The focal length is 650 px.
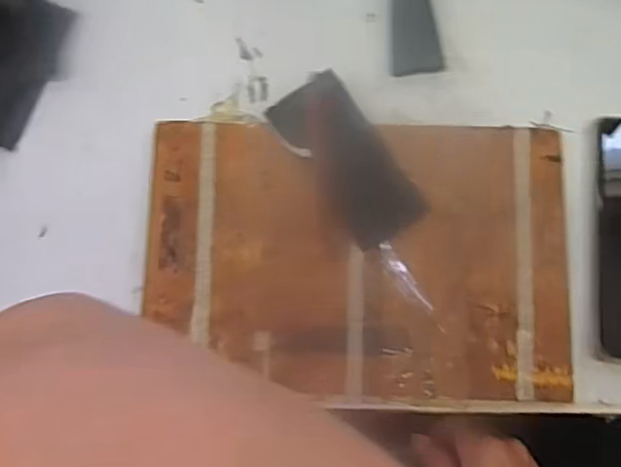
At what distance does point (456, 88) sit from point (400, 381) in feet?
0.673

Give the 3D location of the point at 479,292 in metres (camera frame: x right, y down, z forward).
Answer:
(0.107, 0.038, 0.416)

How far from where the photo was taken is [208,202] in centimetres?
43.6

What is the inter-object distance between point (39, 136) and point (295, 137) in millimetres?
184

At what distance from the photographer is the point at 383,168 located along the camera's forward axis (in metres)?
0.429

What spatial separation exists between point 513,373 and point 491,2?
26.0cm

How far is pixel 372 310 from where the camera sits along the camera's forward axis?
0.417 m

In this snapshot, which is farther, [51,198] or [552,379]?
[51,198]

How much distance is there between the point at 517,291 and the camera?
0.414 meters

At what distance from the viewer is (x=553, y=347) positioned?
0.412 m

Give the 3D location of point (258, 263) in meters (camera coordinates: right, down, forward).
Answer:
(-0.034, 0.020, 0.424)

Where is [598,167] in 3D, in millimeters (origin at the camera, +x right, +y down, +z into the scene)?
(191, -44, 436)

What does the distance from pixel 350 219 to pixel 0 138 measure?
0.254 m

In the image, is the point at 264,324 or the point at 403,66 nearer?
the point at 264,324

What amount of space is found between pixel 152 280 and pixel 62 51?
0.187 m

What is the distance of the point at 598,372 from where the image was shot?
1.349ft

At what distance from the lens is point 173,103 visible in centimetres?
45.9

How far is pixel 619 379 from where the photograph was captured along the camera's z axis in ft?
1.352

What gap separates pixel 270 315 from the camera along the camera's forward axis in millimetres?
418

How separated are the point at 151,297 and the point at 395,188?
0.573 ft

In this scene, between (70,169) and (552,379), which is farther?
(70,169)
